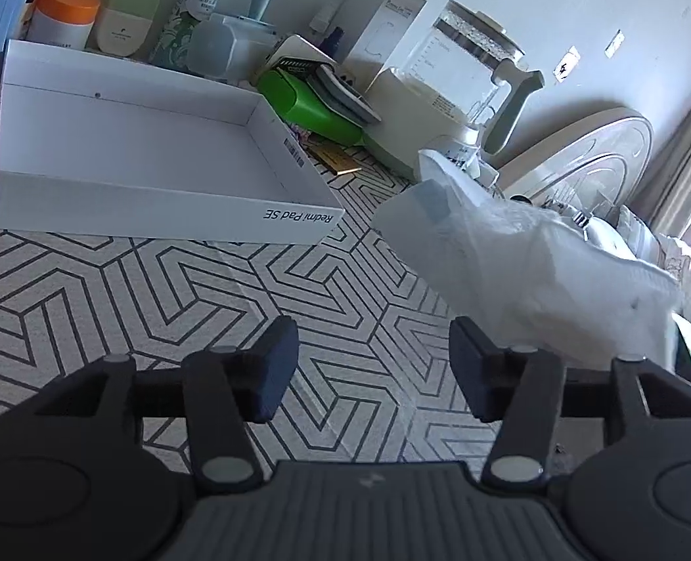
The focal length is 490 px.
Tell me the distance from the viewpoint to point (x=314, y=195). Answer in a sentence. The distance between the lens and point (x=314, y=195) is 0.427 m.
How far back from the lens is point (x=411, y=299)? Answer in a sentence. From the viewpoint of this photo, point (x=411, y=299) is 0.452 m away.
Guess how far point (x=112, y=51) is from the lens. Answer in a sentence. From the lens, point (x=112, y=51) is about 0.469 m away.
Of point (x=607, y=96) and point (x=519, y=33), which is a longer way from the camera? Answer in a sentence. Of point (x=607, y=96) and point (x=519, y=33), the more remote from the camera is point (x=607, y=96).
I want to know how far point (x=610, y=72) is from the camera. Answer in a sentence. Measured from the camera, point (x=610, y=72) is 1.234 m away.
How far is point (x=83, y=212) from me, looking through this camera? Answer in a sentence. Measured from the camera, point (x=83, y=212) is 0.274 m away.
